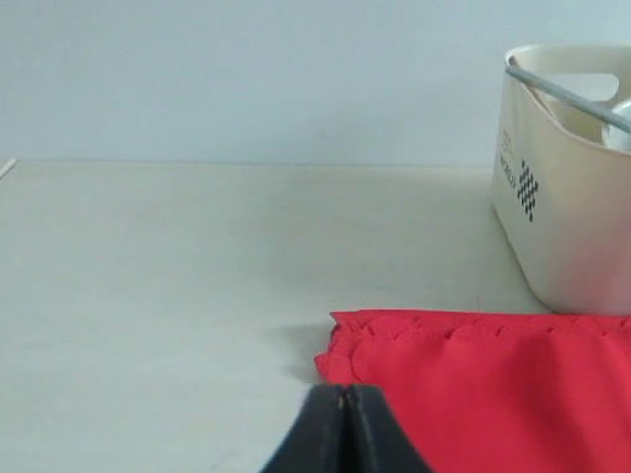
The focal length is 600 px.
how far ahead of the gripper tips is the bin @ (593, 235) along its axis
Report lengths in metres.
0.290 metres
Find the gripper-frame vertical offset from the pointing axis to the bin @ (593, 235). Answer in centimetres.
down by 5.1 centimetres
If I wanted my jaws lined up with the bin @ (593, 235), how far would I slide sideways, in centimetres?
right by 16.6 centimetres
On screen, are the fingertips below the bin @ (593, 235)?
yes
